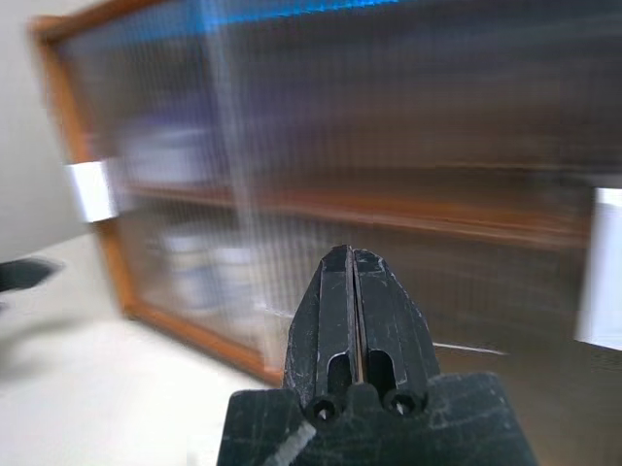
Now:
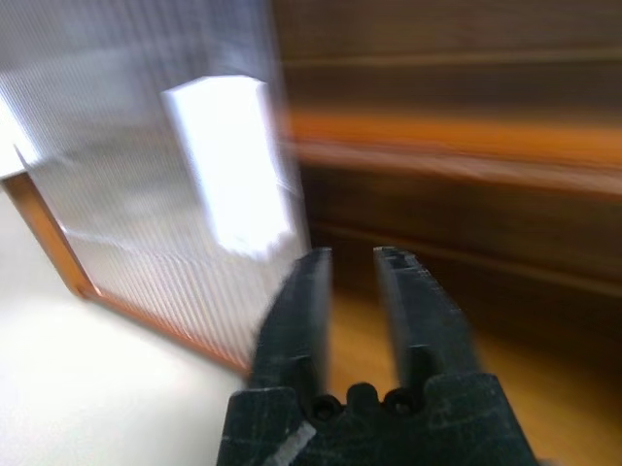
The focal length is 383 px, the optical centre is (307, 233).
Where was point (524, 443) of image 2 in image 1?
on the gripper
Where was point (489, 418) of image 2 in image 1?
on the gripper
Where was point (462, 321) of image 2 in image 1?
on the gripper
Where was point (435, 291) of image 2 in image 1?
on the gripper
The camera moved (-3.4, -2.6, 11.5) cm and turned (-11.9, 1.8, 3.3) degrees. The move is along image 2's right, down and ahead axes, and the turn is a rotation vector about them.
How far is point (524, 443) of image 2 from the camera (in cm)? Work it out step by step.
Match in image 1: it moves with the camera, so can't triangulate
Estimated depth ≈ 5.8 cm
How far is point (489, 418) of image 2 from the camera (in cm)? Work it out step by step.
Match in image 1: it moves with the camera, so can't triangulate
Estimated depth ≈ 5.9 cm
